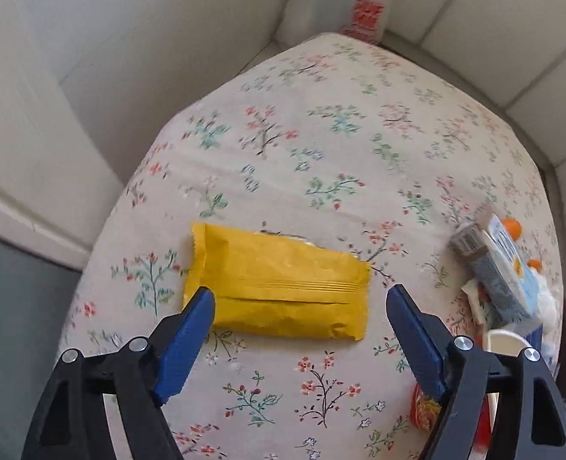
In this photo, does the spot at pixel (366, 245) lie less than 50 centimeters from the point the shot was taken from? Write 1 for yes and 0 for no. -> 1
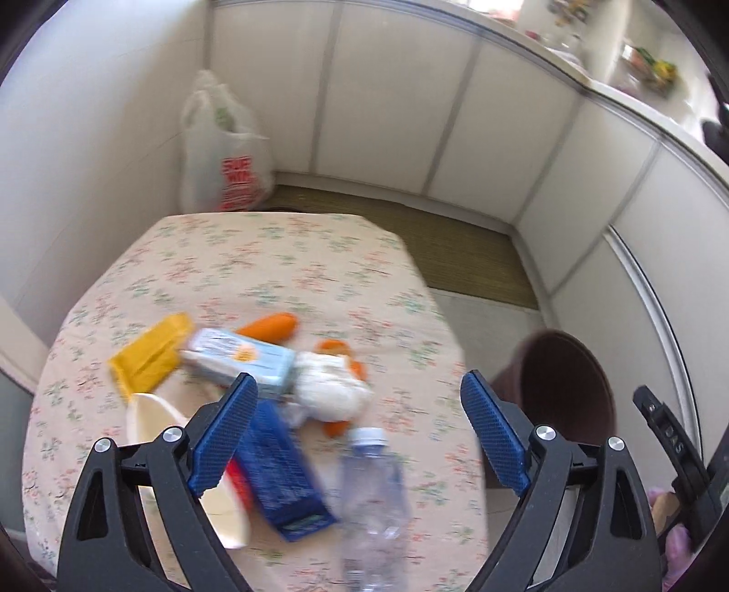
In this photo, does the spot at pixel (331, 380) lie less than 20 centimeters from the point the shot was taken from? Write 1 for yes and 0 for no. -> 0
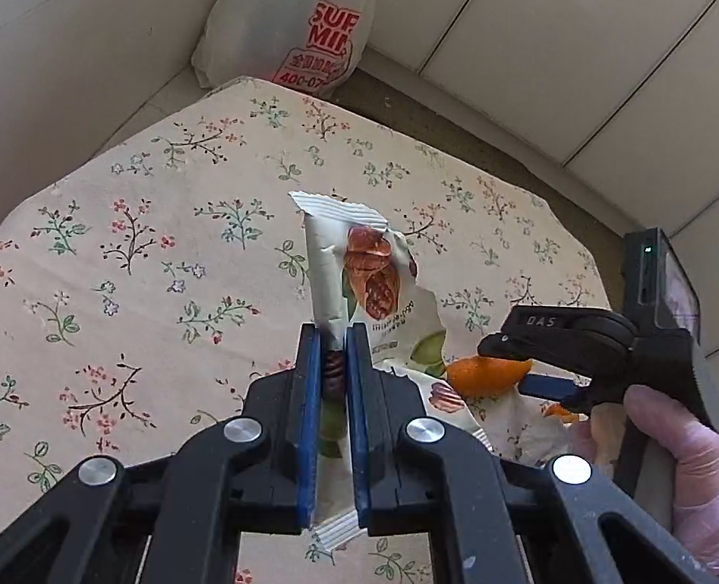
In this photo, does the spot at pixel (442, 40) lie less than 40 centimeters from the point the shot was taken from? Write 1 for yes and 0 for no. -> 0
